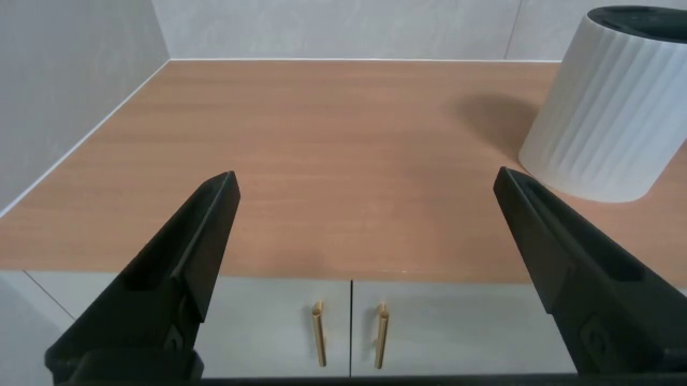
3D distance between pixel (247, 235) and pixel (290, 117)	0.278 meters
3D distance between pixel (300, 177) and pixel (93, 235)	0.252 meters
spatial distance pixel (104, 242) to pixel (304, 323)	0.247 meters
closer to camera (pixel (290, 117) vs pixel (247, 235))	pixel (247, 235)
